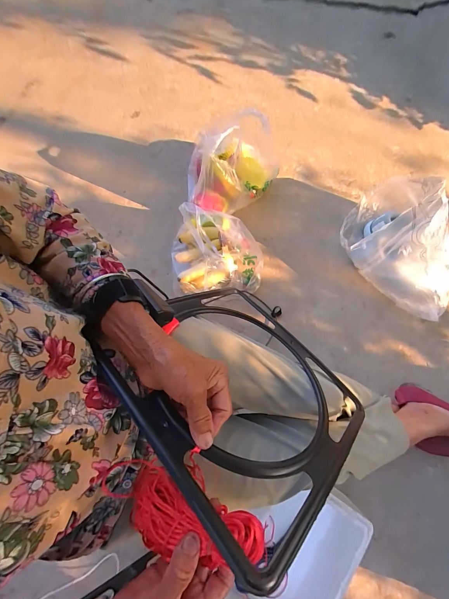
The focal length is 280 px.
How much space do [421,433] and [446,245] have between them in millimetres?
491

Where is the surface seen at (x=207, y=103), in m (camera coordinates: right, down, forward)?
(-0.067, -0.808, 1.165)

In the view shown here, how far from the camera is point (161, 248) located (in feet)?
2.936

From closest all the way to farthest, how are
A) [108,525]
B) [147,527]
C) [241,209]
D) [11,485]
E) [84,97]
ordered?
[11,485] → [147,527] → [108,525] → [241,209] → [84,97]

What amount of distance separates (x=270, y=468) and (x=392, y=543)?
2.229ft

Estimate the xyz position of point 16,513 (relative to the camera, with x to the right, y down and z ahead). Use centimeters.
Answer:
(-14.7, 15.2, 19.6)

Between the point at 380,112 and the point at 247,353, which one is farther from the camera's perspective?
the point at 380,112

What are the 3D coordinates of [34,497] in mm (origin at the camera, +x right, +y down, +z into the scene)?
(-143, 150, 208)

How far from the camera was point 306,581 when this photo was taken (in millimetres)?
613

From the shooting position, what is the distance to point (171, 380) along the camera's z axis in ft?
0.870

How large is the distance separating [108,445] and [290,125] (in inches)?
45.84

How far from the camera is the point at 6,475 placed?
0.193 m

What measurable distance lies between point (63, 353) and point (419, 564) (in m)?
0.961

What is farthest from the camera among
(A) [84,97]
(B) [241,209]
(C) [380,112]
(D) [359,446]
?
(A) [84,97]

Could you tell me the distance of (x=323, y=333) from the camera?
802 mm

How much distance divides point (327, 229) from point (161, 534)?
877 mm

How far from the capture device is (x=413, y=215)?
0.658 metres

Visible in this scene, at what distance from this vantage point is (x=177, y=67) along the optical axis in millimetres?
1246

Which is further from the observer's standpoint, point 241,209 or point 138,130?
point 138,130

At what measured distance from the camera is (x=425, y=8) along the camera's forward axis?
119.4 centimetres

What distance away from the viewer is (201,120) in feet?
3.531

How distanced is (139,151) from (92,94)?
0.479 meters

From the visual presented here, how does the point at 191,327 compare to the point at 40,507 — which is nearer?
the point at 40,507
